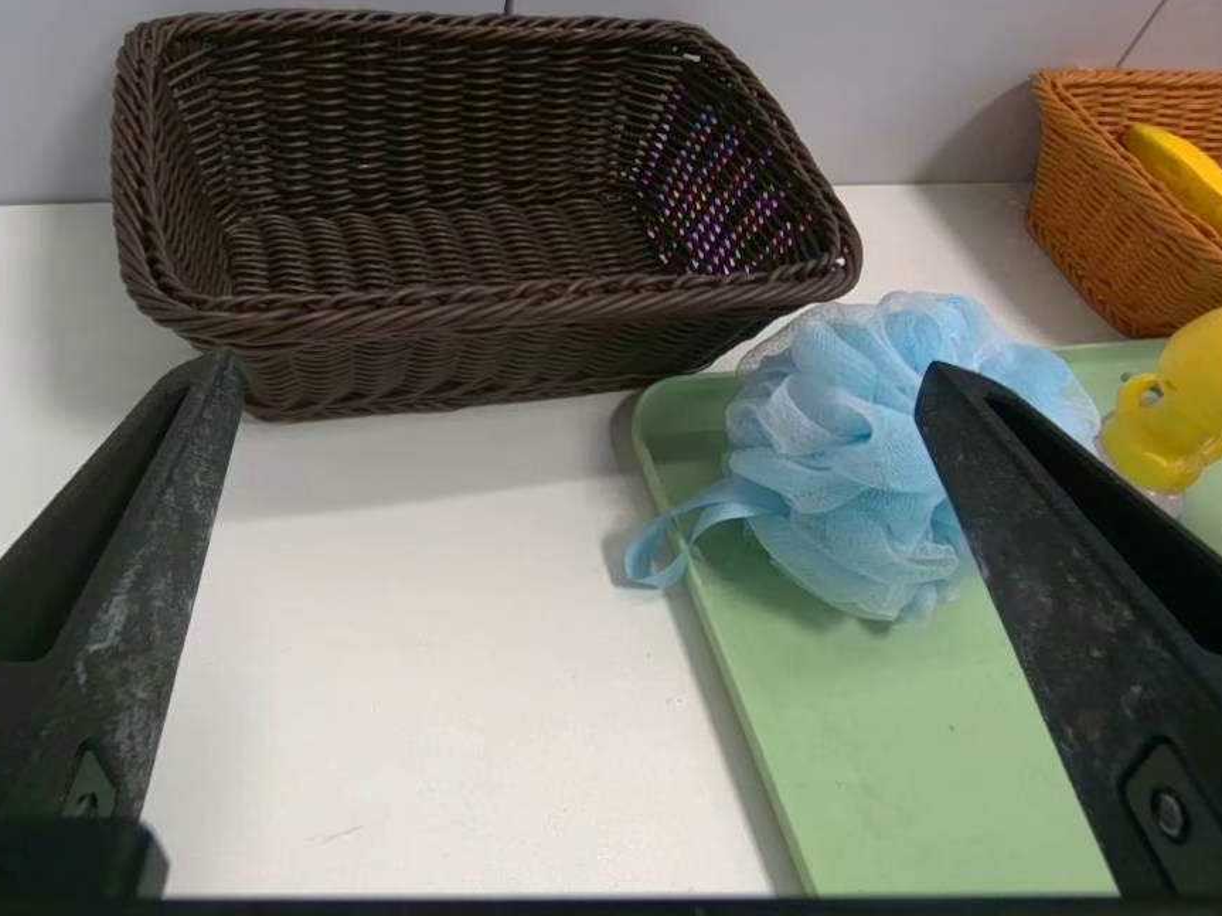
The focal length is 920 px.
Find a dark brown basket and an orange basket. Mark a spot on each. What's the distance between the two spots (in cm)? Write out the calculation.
Dark brown basket: at (466, 210), depth ≈ 49.7 cm
Orange basket: at (1146, 259), depth ≈ 49.3 cm
Offset in the image plane ≈ 37.2 cm
Depth offset = 49.7 - 49.3 = 0.4 cm
Straight-line distance = √(offset in the image plane² + depth offset²) = √(37.2² + 0.4²) = 37.2 cm
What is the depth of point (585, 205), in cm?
51.6
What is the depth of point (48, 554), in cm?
8.5
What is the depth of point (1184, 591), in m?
0.086
